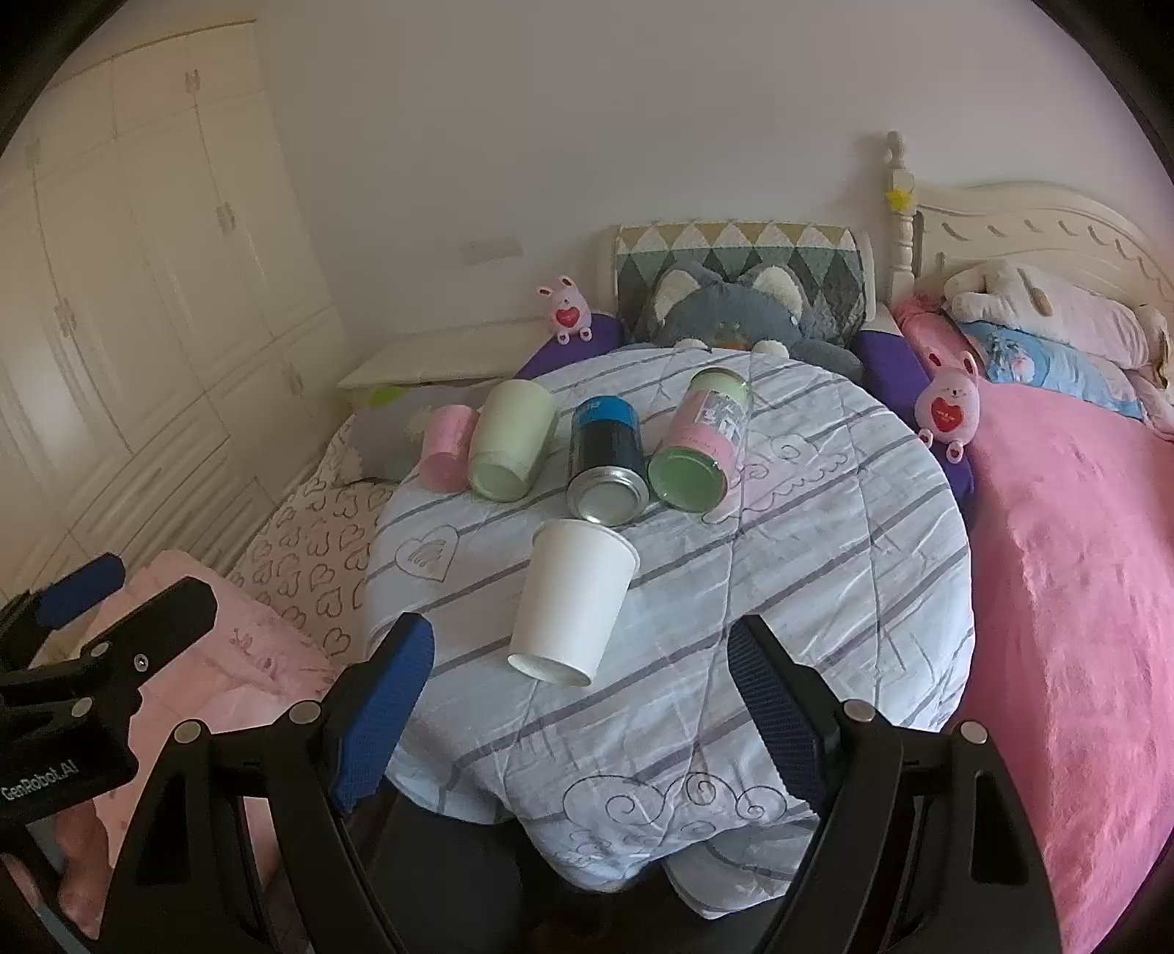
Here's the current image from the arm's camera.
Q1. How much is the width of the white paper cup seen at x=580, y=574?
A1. about 5.9 centimeters

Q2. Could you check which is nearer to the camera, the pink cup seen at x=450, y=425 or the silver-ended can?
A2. the silver-ended can

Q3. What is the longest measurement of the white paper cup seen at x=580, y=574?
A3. about 10.4 centimeters

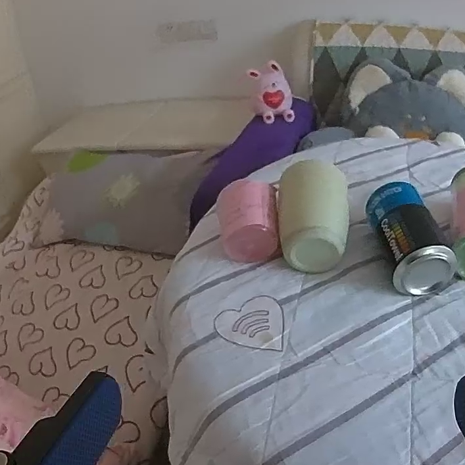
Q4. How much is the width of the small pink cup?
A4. about 5.9 centimeters

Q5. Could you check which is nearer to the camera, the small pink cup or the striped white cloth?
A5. the striped white cloth

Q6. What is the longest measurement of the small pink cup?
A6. about 8.7 centimeters

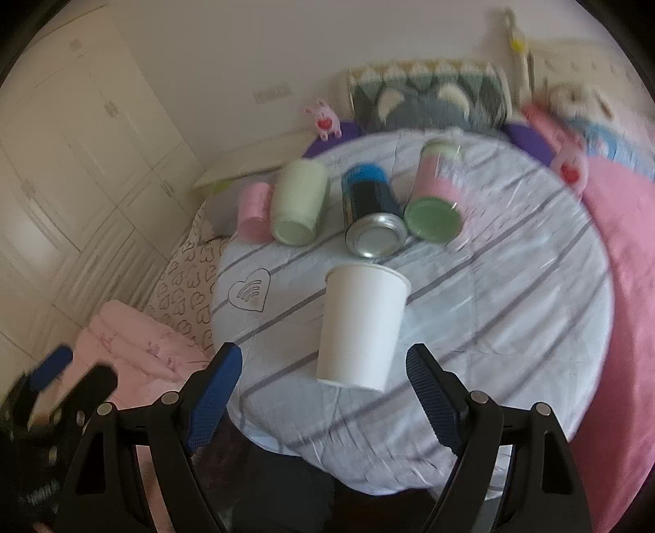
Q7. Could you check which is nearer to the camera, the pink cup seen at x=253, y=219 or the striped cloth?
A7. the striped cloth

